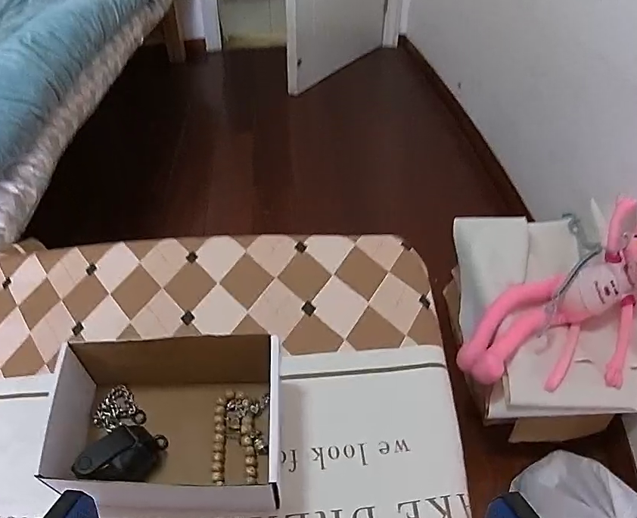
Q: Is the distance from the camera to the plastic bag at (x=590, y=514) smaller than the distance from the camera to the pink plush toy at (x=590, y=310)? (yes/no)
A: yes
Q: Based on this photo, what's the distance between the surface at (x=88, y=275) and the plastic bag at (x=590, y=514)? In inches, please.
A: Somewhere around 31.3 inches.
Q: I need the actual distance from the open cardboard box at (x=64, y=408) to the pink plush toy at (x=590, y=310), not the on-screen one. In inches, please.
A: About 31.7 inches.
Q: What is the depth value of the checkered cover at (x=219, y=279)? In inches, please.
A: 19.1 inches from the camera.
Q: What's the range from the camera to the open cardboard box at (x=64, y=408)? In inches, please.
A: 12.5 inches.
